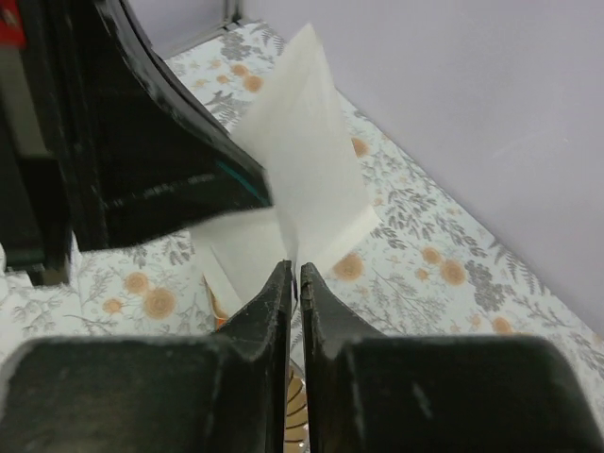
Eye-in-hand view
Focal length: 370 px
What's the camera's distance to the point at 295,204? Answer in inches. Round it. 7 inches
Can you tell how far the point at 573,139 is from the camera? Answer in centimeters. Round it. 46 centimeters
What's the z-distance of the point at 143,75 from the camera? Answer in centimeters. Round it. 11 centimeters
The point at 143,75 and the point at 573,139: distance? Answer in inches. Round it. 21 inches
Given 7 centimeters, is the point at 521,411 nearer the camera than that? Yes
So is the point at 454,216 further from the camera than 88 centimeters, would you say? No
